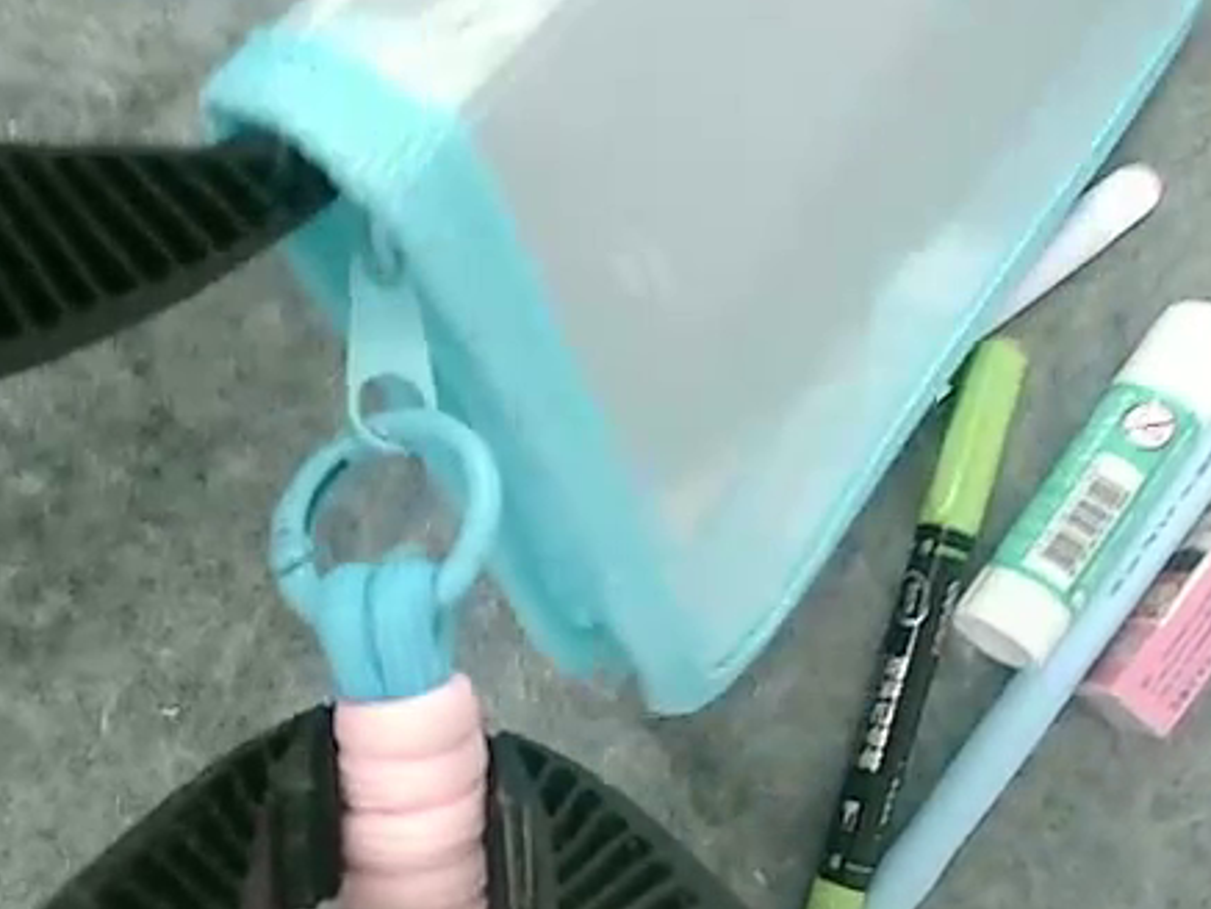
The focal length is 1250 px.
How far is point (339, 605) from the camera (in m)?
0.12
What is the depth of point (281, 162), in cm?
12.6
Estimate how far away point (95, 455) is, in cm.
23.3
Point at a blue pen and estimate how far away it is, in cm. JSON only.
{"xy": [1026, 733], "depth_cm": 25.8}
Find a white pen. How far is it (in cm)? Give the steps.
Location: (1082, 231)
Opposite edges: (1015, 286), (1157, 171)
Size in pixels = sqrt((1157 - 1015)**2 + (286 - 171)**2) = 183 px
Physical size ~ 4.0 cm
Distance from the camera = focal length * physical size / size in pixels = 1250 * 4.0 / 183 = 27.3 cm
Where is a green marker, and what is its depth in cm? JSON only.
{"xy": [915, 649], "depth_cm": 25.4}
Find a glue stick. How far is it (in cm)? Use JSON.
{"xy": [1095, 491], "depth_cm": 25.3}
